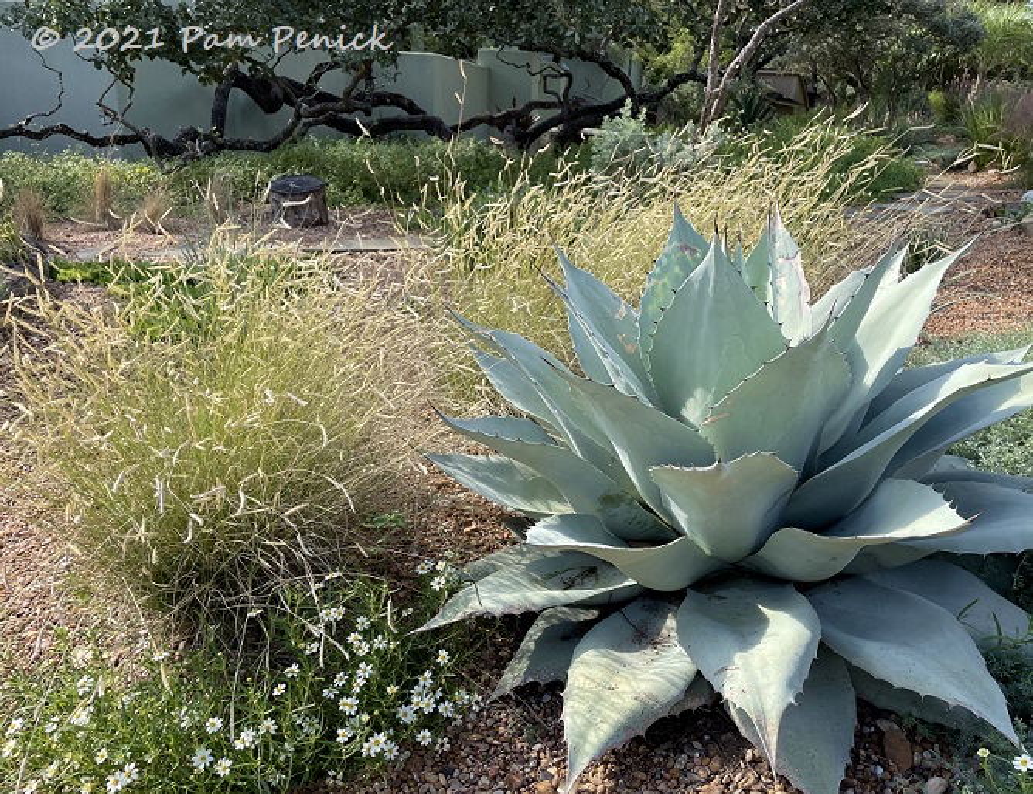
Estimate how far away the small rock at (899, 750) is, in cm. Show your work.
Edges: (887, 730), (909, 769)
Real size ≈ 8.7 cm
Size in the image = √((909 - 887)² + (769 - 730)²) = 45 px
Focal length ≈ 900 px
Distance = focal length × real size / size in the image = 900 × 8.7 / 45 = 174.0 cm
